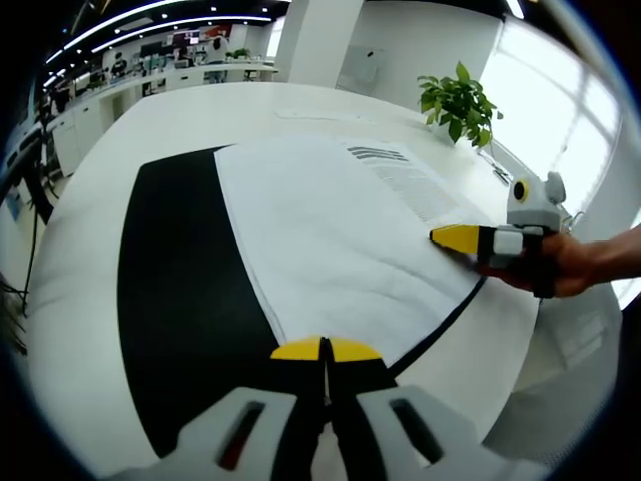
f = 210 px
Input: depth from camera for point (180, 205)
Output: 168 millimetres.
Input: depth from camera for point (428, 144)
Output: 550 millimetres.
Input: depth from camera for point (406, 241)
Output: 196 millimetres.
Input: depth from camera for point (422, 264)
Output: 180 millimetres.
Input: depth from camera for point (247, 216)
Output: 177 millimetres.
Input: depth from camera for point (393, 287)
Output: 157 millimetres.
